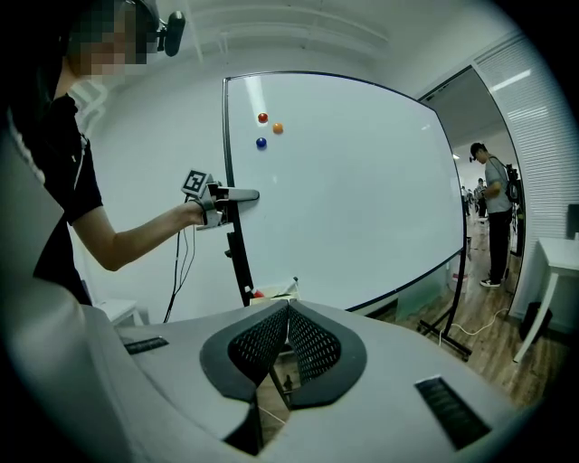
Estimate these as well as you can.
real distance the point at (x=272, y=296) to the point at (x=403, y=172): 0.61 metres
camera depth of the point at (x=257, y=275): 0.34 metres
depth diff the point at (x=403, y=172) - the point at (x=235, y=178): 0.07 metres
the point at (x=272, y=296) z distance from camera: 0.34 metres
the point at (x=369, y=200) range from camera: 0.38 metres
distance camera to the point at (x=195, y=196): 0.28 metres
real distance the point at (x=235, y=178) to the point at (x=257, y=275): 0.26 metres
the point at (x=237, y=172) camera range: 0.33 metres
